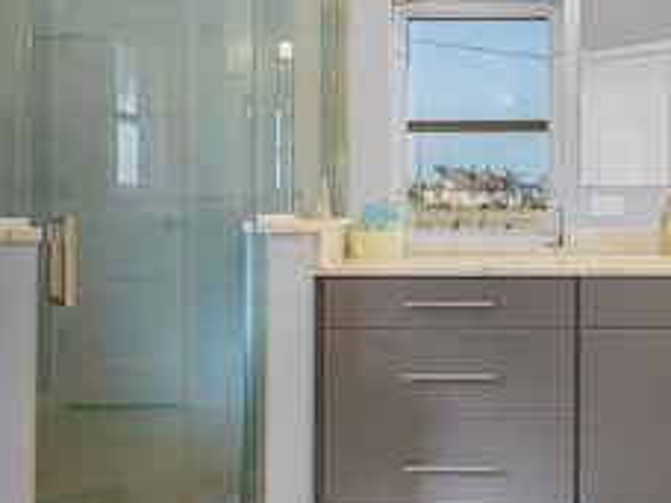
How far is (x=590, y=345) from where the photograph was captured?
113 inches

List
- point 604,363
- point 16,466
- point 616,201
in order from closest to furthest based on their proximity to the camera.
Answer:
point 16,466 → point 604,363 → point 616,201

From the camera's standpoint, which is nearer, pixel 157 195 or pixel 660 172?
pixel 157 195

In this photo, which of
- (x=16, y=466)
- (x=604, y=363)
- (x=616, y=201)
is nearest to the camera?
(x=16, y=466)

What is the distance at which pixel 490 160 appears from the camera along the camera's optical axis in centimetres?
350

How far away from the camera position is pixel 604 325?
9.41 ft

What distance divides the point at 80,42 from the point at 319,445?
1.40 m

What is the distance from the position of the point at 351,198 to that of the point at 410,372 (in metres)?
0.82

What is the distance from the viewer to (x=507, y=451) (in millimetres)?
2951

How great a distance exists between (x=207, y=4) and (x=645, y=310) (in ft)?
5.34

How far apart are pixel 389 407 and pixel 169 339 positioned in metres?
0.70

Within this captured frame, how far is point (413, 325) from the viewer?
118 inches

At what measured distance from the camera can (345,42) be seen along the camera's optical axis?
351 centimetres

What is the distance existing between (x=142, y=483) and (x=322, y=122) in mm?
1331

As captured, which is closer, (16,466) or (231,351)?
(16,466)

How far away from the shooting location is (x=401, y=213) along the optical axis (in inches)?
140

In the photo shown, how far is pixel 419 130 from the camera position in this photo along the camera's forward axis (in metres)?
3.54

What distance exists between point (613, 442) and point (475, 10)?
5.45ft

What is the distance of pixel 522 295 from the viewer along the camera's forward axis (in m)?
2.92

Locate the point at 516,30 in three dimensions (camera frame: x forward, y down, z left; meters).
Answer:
(3.44, -0.84, -0.70)

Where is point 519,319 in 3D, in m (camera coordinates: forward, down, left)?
(2.93, 0.21, -0.59)

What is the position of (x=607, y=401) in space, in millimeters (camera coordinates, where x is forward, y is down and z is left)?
(2880, 475, -866)

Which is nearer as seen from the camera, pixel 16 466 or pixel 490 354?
pixel 16 466
